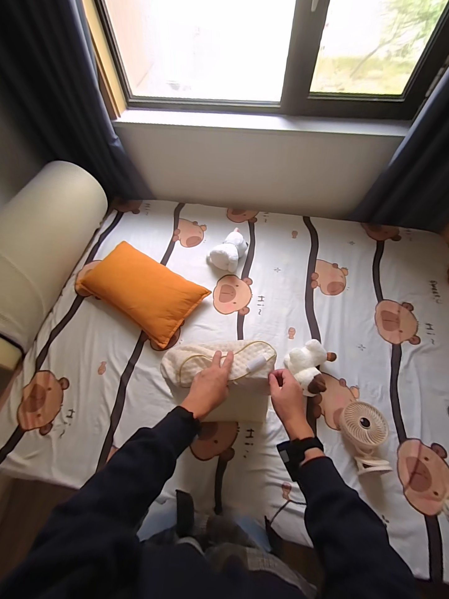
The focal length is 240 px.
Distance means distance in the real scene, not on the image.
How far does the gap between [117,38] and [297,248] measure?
48.01 inches

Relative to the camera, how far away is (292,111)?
109.6 centimetres

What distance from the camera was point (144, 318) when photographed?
1010 millimetres

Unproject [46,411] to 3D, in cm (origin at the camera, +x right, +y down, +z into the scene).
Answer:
(-66.9, 42.0, 90.9)

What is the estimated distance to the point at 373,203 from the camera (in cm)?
119.9

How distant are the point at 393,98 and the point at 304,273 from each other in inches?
31.50

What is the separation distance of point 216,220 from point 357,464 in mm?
1261

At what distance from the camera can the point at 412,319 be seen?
1078 mm

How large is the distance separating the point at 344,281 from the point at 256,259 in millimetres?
444

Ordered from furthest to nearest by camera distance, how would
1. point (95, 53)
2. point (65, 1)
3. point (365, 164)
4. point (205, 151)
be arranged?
1. point (205, 151)
2. point (365, 164)
3. point (95, 53)
4. point (65, 1)

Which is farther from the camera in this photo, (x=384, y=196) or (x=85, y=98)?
(x=384, y=196)

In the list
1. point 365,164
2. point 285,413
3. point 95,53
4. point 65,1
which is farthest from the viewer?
point 365,164

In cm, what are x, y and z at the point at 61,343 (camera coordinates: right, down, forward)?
(-69.7, 18.7, 103.0)

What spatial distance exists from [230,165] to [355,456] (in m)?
1.581

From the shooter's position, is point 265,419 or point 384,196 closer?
point 265,419

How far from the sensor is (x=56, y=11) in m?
0.780

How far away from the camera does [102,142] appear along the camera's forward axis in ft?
3.840

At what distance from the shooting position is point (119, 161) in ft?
4.193

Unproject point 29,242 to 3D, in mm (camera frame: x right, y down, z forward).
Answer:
(-718, -211, 890)

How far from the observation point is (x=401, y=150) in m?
0.986

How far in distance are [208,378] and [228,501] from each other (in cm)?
55.6

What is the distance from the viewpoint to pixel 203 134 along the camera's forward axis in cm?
136.7
